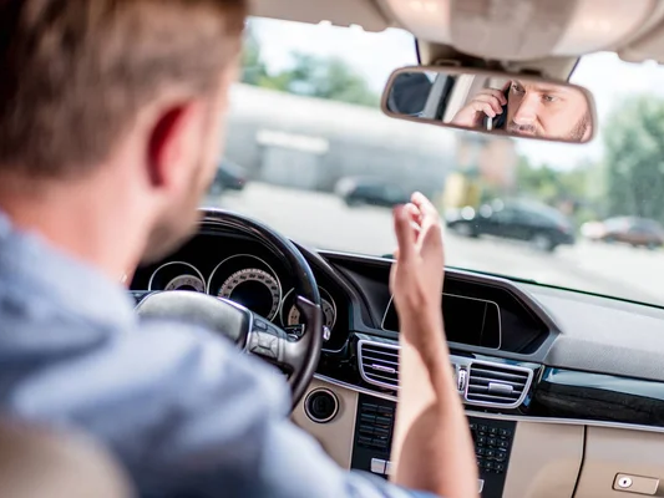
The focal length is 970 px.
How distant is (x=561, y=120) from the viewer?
2830 millimetres

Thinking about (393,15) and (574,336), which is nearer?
(393,15)

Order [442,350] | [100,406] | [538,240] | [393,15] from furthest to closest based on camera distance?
1. [538,240]
2. [393,15]
3. [442,350]
4. [100,406]

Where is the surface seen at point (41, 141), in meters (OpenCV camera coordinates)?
(-0.37, -0.14, 1.25)

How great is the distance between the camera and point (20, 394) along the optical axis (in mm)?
1040

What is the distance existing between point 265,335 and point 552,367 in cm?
147

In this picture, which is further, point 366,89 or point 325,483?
point 366,89

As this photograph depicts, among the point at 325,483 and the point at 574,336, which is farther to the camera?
the point at 574,336

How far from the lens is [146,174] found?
4.29 feet

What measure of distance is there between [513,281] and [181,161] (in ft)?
10.4

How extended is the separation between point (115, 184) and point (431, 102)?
5.90 feet

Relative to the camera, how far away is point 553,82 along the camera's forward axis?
99.5 inches

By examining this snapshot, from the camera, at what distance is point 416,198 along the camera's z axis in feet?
7.24

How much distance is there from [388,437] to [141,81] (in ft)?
9.65

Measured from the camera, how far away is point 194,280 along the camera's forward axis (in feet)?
12.9

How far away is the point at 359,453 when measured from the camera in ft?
13.3

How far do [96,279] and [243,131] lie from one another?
22.3 m

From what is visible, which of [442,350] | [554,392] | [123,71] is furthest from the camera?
[554,392]

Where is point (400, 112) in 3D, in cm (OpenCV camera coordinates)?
(22, -44, 315)

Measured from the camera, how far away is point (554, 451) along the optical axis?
3998 millimetres

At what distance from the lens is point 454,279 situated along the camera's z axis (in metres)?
4.26

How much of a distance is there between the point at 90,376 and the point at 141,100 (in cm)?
40

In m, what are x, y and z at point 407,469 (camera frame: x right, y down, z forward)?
(0.15, 0.42, 1.87)
